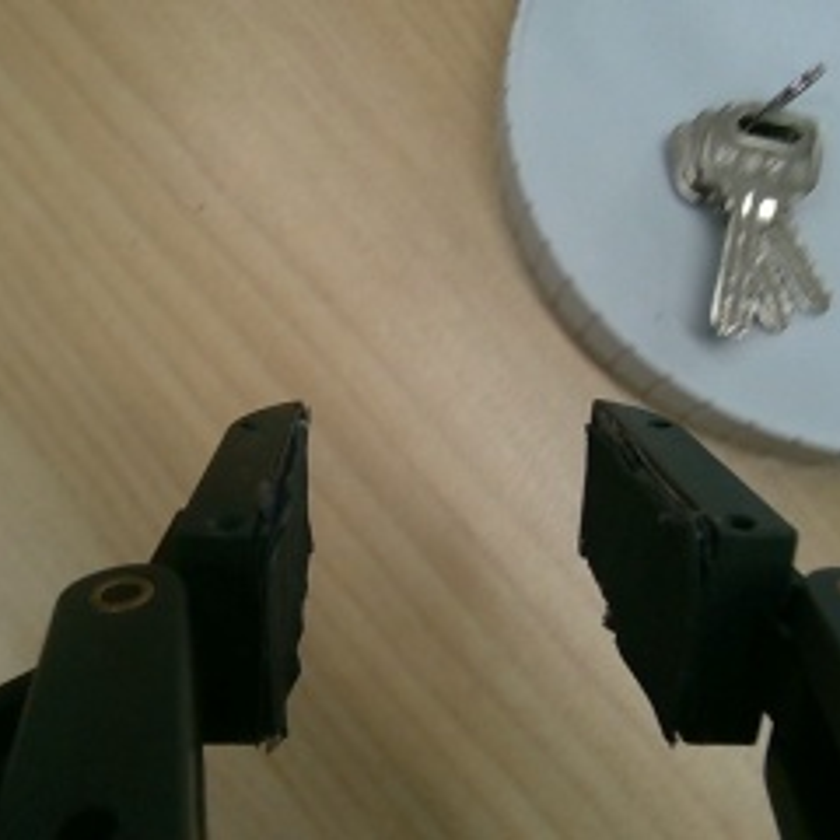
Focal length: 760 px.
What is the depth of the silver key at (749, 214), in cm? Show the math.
True span ≈ 5.2 cm
Edge pixels: (744, 103), (755, 323)
Apparent span = sqrt((755 - 744)^2 + (323 - 103)^2) = 220 px
Distance = focal length * true span / apparent span = 760 * 5.2 / 220 = 18.0 cm
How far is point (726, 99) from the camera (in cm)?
18.3
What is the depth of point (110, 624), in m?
0.07
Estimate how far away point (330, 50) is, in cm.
19.6
